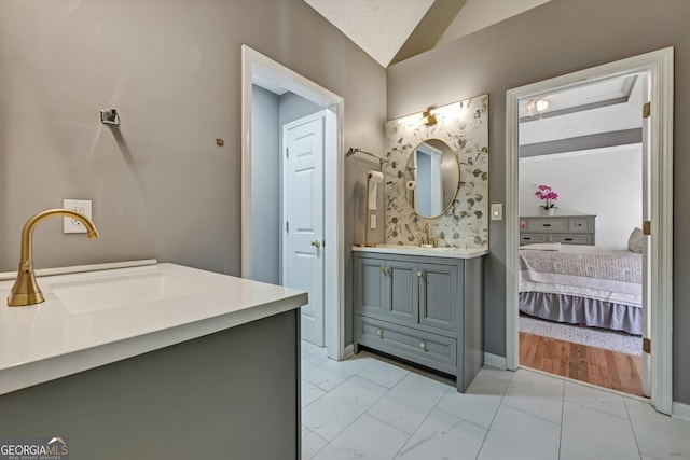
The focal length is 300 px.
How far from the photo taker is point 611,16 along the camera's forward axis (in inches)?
73.2

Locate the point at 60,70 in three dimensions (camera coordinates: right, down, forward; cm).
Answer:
(-108, -60, 114)

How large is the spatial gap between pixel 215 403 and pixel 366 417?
1.29 meters

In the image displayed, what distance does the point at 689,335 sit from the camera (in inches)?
64.8

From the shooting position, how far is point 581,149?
17.2ft

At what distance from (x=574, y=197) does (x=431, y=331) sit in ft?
18.9

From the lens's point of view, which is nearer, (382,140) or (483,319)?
(483,319)

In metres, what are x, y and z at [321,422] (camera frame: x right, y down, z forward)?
(-0.13, 1.05, 1.64)

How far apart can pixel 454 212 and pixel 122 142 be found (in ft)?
7.32

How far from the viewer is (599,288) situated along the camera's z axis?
3020mm

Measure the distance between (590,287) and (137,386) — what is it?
3.83 metres

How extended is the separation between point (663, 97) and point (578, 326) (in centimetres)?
232

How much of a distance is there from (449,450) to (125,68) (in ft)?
7.44

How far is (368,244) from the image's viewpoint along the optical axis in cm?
267

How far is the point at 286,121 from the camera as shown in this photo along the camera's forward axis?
116 inches

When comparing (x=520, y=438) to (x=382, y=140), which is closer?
(x=520, y=438)

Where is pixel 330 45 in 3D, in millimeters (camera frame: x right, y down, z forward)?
(-113, -1429, 2334)

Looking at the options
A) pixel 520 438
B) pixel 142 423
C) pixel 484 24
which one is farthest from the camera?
pixel 484 24

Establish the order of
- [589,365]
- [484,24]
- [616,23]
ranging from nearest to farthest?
[616,23] → [589,365] → [484,24]

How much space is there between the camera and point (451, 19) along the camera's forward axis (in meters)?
2.96

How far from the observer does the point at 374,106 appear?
2779mm

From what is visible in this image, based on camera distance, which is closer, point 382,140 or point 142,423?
point 142,423

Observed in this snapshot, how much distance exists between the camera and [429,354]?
2088 mm
